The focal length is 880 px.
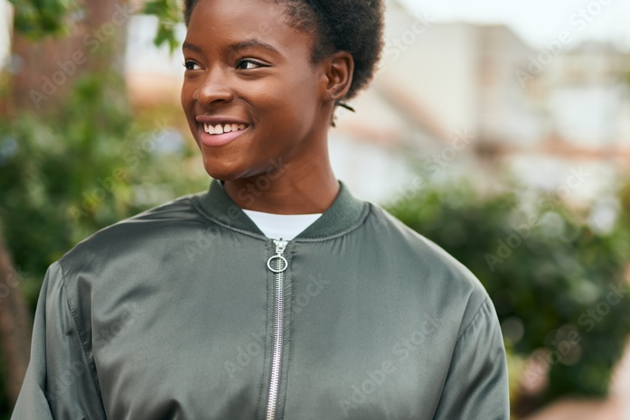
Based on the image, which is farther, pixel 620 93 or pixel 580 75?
pixel 580 75

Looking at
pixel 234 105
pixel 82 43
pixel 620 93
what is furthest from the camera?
pixel 620 93

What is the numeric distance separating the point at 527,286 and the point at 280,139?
3.75 m

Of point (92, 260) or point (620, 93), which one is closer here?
point (92, 260)

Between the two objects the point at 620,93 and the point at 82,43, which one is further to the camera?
the point at 620,93

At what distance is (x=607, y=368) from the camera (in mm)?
5138

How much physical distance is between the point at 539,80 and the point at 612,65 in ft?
37.0

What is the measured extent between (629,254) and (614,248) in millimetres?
120

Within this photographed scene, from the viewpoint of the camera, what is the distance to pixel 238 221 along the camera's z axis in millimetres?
1782

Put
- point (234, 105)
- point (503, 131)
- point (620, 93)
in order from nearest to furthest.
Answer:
point (234, 105)
point (620, 93)
point (503, 131)

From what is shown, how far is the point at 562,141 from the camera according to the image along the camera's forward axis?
34562 mm

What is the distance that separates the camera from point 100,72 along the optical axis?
4.77 m

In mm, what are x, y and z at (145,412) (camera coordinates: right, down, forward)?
(-303, 363, 1580)

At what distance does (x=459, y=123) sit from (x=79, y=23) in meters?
24.1

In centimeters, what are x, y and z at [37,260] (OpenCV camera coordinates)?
(-128, 23, 406)

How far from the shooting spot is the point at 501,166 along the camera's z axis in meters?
5.66

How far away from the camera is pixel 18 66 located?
4.82 m

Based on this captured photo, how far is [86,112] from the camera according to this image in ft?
15.5

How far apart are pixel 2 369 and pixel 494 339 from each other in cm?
268

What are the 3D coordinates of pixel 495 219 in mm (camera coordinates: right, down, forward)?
(1073, 53, 5213)

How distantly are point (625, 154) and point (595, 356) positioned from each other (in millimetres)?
31587

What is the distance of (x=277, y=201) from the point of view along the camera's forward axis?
1823 millimetres

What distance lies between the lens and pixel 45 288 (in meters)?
1.72
